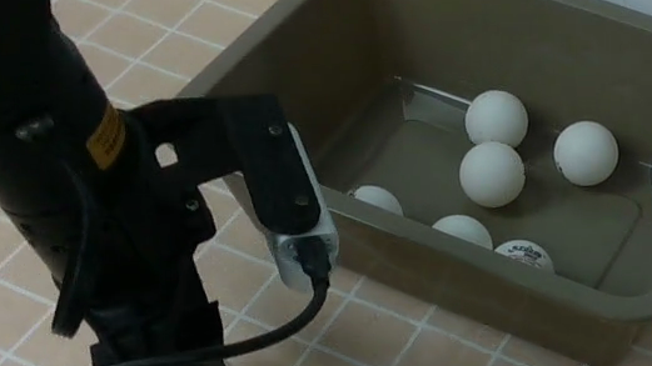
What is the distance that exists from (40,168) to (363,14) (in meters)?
0.390

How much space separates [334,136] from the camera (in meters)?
0.772

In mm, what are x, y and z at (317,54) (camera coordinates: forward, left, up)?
(749, 4, 82)

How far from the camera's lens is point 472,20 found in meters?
0.745

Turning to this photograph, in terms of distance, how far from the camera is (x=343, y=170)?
2.456 feet

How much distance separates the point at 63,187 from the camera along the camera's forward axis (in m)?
0.433

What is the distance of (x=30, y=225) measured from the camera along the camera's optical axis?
448mm

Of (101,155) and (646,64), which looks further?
(646,64)

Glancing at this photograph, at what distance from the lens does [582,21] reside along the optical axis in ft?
2.278

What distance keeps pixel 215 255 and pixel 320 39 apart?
0.156 metres

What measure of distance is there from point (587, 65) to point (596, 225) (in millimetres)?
103

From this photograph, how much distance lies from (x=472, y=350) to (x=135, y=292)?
21.5cm

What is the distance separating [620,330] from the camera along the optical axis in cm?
55.5

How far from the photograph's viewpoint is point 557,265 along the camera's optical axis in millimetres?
668

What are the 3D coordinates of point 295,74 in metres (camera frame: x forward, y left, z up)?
(0.737, 0.018, 0.068)

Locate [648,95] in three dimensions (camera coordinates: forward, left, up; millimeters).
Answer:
(694, -199, 56)

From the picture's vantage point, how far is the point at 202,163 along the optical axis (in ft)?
1.589

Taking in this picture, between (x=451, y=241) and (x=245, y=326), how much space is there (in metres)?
0.149

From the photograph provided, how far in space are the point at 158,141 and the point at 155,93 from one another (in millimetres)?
324
